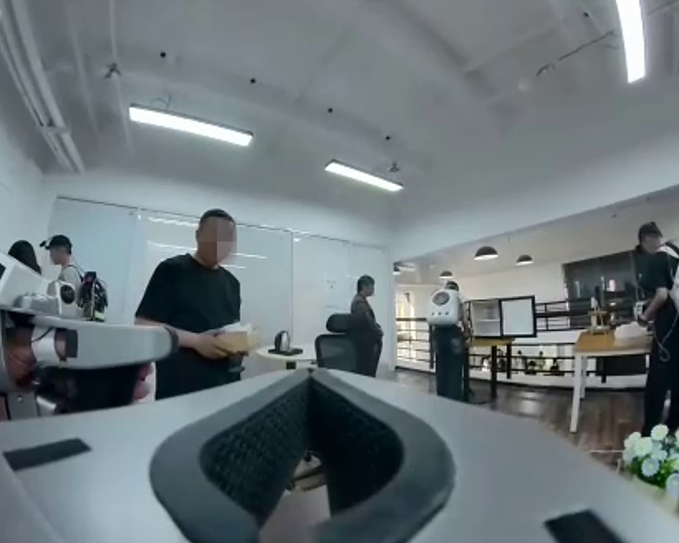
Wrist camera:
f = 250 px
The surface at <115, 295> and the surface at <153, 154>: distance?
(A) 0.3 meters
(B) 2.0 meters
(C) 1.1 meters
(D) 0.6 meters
B
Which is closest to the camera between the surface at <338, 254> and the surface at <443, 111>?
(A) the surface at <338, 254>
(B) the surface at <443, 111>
B
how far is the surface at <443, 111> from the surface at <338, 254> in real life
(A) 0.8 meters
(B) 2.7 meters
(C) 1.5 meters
B
